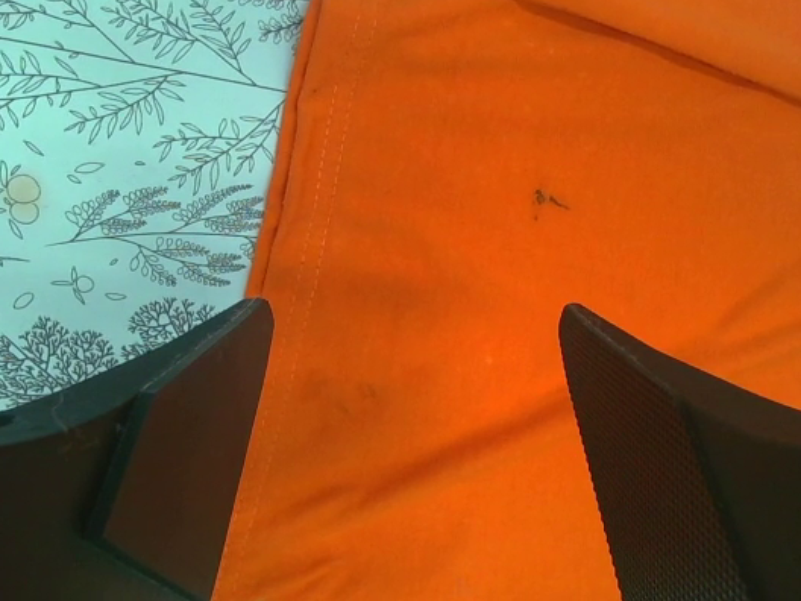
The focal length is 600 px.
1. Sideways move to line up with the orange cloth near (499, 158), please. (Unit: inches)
Right by 1.3 in.
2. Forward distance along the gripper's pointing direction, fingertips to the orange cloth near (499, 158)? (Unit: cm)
8.6 cm.
